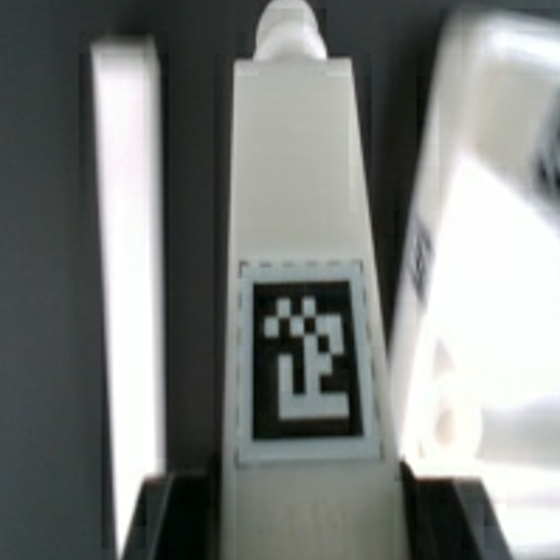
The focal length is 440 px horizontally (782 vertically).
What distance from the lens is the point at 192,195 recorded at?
231mm

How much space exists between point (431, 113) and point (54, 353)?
0.214 metres

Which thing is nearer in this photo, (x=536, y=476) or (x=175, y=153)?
(x=175, y=153)

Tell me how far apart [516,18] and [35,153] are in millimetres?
245

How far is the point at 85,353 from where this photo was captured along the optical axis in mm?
244

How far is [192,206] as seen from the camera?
23.2 centimetres

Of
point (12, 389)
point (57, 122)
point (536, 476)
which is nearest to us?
point (57, 122)

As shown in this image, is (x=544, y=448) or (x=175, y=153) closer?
(x=175, y=153)

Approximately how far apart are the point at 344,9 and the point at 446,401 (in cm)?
13.6

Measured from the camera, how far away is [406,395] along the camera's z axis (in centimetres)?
25.0

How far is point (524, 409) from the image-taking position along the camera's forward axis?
283 millimetres

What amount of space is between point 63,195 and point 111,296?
0.139 ft

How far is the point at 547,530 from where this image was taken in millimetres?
273

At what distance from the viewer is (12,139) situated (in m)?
0.217

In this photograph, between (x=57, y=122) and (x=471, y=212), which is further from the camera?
(x=471, y=212)

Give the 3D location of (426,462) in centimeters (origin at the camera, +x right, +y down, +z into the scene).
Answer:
(8.3, 5.8, 25.2)

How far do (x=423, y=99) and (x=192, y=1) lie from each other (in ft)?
0.395

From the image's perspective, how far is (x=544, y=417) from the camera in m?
0.286

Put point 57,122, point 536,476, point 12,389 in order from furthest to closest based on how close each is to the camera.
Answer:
point 536,476 → point 12,389 → point 57,122

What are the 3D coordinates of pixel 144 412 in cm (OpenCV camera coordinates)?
(-6.8, 3.8, 22.6)

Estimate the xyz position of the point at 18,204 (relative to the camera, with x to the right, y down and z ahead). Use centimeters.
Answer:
(-13.0, -2.1, 22.4)

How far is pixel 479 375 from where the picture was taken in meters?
0.274

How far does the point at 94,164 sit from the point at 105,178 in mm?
28
